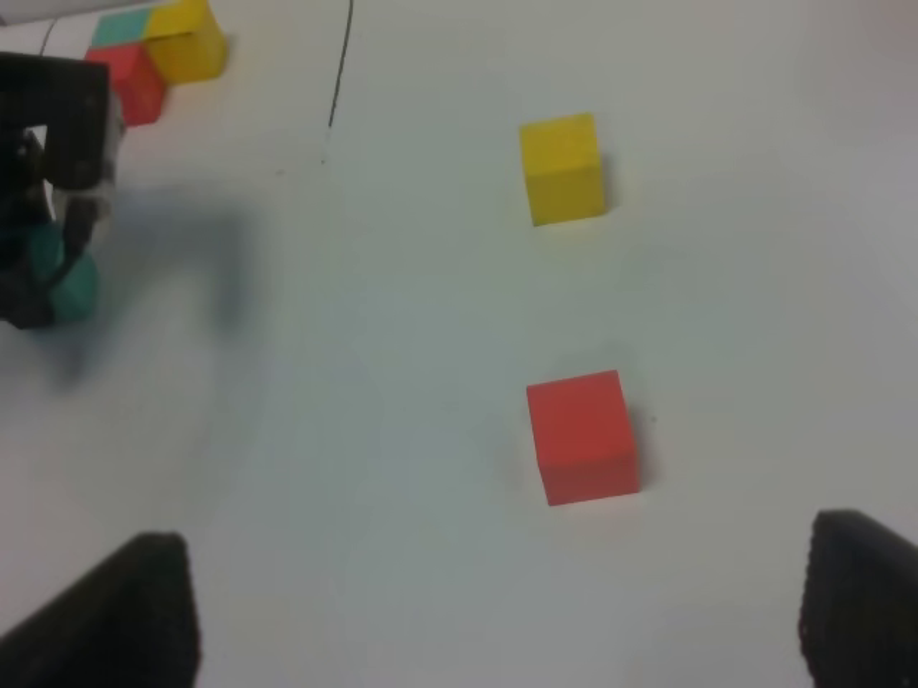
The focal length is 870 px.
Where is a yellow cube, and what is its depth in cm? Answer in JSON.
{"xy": [562, 164], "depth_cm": 45.6}
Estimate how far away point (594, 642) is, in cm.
34.8
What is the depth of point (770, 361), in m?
0.415
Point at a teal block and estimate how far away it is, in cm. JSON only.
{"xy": [116, 29], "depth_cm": 61.2}
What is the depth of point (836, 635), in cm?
11.0
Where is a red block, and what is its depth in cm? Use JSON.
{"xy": [581, 429], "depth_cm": 36.7}
